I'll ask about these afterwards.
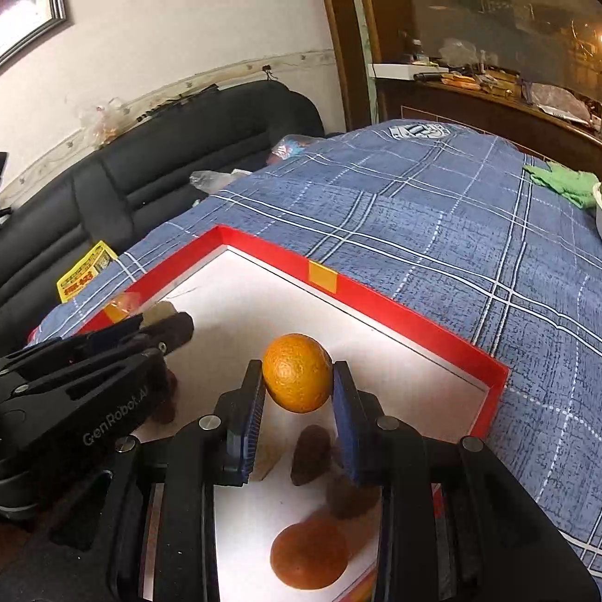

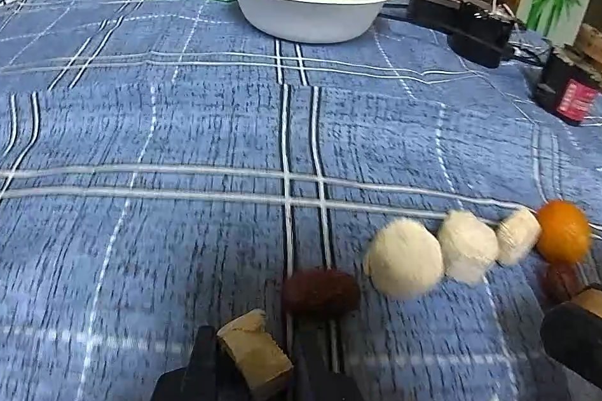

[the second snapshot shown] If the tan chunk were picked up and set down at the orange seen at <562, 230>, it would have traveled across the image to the right.
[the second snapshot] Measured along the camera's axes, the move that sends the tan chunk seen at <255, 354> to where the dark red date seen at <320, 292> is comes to 0.022 m right, 0.015 m up and 0.020 m forward.
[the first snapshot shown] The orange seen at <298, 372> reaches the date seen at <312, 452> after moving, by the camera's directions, 0.008 m right, 0.053 m down and 0.033 m forward.
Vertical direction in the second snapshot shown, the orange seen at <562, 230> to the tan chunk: down.
